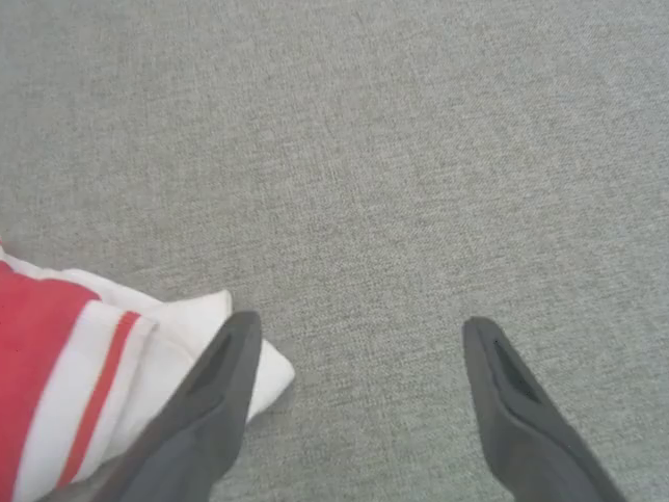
Q1. What's the camera-distance offset of pixel (232, 26) beyond pixel (520, 127)? [inches] Return JSON.
A1. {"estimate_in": 1.7}

Q2. What's the camera-distance offset of pixel (593, 38) beyond pixel (439, 419)? [inches] Return JSON.
A2. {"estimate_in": 2.3}

Q3. What's the camera-distance offset of pixel (357, 107) beyond pixel (573, 304)? [inches] Return JSON.
A3. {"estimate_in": 1.7}

Q4. Calculate the distance from pixel (439, 419) to pixel (593, 38). [inches] Return JSON.
A4. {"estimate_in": 6.1}

